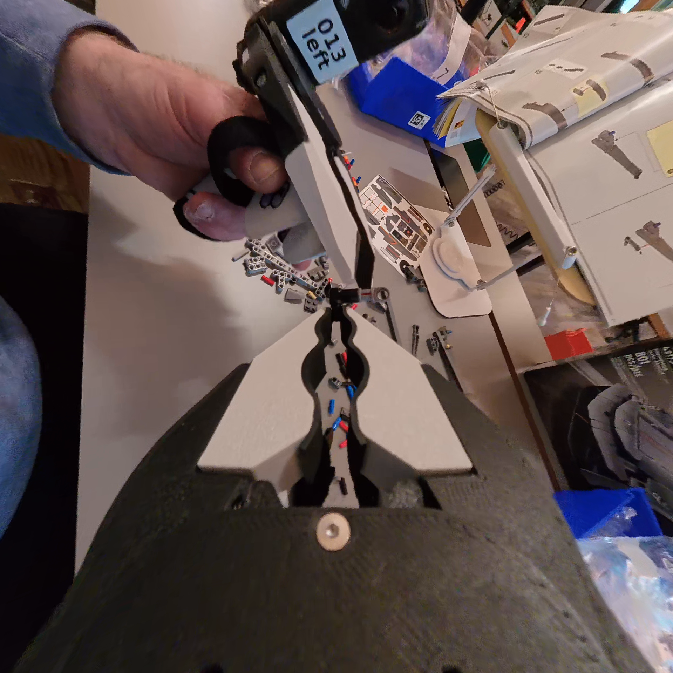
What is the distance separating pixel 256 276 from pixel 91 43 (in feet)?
0.64

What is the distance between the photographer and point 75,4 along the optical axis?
45.32 inches

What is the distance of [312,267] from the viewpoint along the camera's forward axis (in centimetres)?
36.7

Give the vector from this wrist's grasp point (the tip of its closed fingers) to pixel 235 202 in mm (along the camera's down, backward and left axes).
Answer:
(-64, -14, 60)

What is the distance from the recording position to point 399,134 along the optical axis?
60.4 centimetres

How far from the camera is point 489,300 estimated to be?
0.55 metres

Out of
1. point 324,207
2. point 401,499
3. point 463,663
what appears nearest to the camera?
point 463,663

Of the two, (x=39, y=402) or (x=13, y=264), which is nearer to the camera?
(x=39, y=402)

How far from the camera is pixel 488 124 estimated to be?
0.39 meters

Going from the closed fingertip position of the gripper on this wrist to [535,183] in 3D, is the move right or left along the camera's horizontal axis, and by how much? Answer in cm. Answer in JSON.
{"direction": "right", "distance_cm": 24.6}

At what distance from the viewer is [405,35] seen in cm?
16.5

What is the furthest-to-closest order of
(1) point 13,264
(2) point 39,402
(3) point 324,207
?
(1) point 13,264, (2) point 39,402, (3) point 324,207

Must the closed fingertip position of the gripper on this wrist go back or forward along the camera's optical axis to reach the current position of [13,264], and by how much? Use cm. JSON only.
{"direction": "forward", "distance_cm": 11.9}

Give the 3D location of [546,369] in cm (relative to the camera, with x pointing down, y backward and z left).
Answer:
(5.8, -49.2, -36.6)

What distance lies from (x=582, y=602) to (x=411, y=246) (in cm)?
48.7

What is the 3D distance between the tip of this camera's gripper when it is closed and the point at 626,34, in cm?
51.8

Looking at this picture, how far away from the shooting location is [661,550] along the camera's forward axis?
0.32 meters

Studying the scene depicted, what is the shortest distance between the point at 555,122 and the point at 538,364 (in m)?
0.40

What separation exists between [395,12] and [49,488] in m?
0.43

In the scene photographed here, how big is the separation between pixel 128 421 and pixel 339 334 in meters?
0.22

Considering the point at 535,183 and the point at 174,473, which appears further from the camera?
the point at 535,183

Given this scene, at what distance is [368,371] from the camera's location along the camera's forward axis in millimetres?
92

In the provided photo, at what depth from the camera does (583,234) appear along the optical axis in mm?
343

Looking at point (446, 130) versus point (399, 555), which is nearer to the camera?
point (399, 555)

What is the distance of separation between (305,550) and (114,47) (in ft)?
0.82

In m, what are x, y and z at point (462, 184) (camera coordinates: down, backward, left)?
(-0.361, -0.672, -0.300)

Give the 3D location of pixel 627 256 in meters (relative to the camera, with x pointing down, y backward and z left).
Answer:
(-0.095, -0.334, -0.344)
